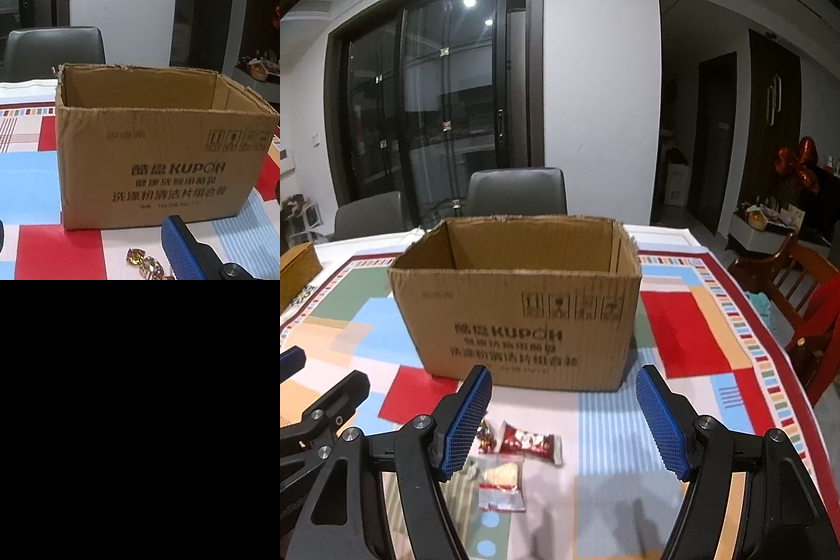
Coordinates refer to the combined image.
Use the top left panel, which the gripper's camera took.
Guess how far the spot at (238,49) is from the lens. 241.0 cm
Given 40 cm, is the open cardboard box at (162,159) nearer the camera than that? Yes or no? Yes
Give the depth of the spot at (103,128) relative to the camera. 20.5 cm
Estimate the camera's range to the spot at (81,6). 118.8 cm
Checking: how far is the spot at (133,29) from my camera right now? 132.7 cm
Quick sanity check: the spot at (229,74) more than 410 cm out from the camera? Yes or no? No
